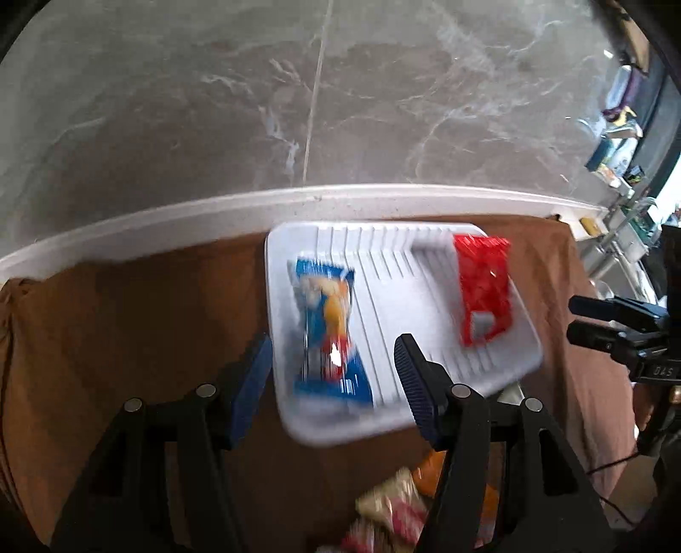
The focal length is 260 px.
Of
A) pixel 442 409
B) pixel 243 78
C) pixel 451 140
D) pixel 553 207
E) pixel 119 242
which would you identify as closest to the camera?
pixel 442 409

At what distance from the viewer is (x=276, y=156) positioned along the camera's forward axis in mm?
209

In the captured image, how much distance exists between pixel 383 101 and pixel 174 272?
0.252 metres

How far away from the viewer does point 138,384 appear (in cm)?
16.2

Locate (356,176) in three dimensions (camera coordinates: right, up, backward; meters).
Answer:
(0.023, 0.099, -0.255)

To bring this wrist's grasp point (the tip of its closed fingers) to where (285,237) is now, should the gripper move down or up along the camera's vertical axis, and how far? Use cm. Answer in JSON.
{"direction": "up", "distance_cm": 7.0}

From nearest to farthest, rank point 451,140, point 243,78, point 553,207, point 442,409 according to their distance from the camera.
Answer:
point 442,409 < point 243,78 < point 451,140 < point 553,207

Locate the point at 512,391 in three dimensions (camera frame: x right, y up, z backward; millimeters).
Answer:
(174, -115, -193)

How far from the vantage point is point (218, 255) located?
9.68 inches

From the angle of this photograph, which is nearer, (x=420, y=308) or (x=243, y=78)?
(x=243, y=78)

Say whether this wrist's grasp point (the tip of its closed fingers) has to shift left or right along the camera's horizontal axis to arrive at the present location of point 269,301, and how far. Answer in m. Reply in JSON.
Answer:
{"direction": "left", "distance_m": 0.051}

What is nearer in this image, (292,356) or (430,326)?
(292,356)

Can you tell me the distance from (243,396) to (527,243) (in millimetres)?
471

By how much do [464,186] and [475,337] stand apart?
0.662ft

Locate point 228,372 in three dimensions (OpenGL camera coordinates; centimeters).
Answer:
(-3.8, -3.6, -8.4)

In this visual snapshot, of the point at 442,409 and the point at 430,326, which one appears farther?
the point at 430,326

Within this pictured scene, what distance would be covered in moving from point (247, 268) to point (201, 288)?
4.9cm

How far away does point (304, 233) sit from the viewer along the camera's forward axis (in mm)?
262

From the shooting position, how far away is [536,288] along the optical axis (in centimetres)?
30.8

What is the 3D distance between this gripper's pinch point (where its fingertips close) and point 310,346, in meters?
0.055

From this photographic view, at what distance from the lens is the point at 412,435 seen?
0.186 metres

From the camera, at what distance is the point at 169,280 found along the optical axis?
22.2cm

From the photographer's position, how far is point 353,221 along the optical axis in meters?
0.282

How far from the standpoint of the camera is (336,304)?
207 millimetres

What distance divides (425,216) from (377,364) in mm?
196

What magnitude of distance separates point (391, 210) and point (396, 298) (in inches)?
4.02

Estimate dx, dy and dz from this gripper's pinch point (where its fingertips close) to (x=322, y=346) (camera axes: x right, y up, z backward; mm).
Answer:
(-7, -17, -50)
